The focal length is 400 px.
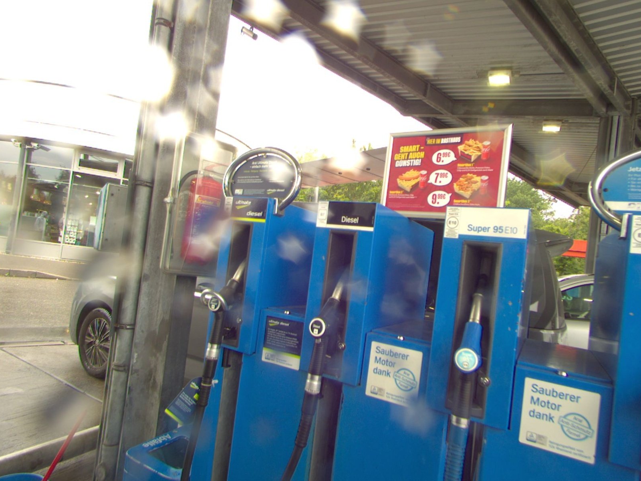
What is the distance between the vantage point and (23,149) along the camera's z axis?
1287 cm

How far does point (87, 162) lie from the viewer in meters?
15.7

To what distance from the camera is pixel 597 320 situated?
4.57 feet

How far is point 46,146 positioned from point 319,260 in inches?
606

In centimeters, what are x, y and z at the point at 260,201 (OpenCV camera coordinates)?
(-22, -14, 144)

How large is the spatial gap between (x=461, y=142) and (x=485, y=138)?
0.07 meters

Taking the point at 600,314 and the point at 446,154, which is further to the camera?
the point at 600,314

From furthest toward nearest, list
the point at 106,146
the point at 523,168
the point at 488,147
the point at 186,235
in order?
the point at 106,146 > the point at 186,235 > the point at 523,168 > the point at 488,147

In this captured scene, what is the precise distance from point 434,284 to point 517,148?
73 centimetres

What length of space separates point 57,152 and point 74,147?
5.20 ft

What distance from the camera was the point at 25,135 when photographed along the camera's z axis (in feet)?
41.6

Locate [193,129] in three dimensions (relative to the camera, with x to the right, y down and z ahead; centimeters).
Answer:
(-63, -53, 196)

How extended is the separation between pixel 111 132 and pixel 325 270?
1384cm

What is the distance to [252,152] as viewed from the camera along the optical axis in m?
1.48

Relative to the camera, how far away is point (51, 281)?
9469 millimetres

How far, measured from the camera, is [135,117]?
2101 mm

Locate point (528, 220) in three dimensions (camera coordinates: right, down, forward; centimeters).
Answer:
(56, -5, 107)

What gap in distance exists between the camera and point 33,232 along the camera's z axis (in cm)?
1345

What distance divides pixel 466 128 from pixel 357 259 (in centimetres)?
50

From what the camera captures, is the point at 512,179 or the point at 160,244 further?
the point at 160,244

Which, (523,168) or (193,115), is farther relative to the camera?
(193,115)

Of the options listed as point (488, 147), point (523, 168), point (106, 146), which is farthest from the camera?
point (106, 146)

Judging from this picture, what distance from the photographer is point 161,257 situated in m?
1.97
